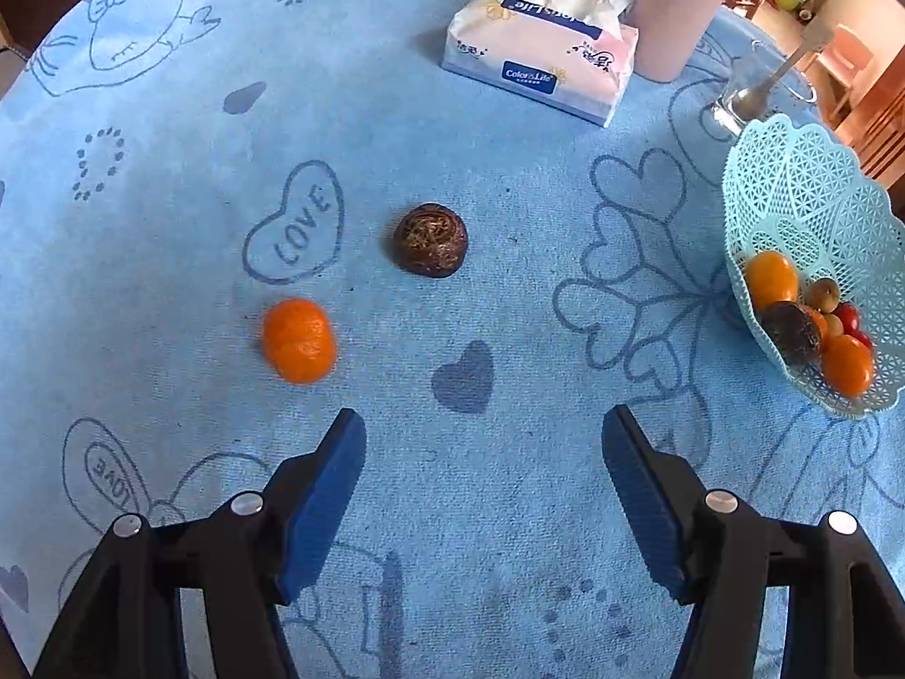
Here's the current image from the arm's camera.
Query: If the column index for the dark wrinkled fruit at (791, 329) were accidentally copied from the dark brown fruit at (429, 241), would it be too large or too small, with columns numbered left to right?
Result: too small
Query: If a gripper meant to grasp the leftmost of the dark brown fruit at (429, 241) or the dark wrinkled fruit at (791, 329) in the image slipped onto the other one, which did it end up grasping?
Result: the dark wrinkled fruit
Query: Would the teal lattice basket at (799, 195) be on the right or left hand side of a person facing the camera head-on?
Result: left
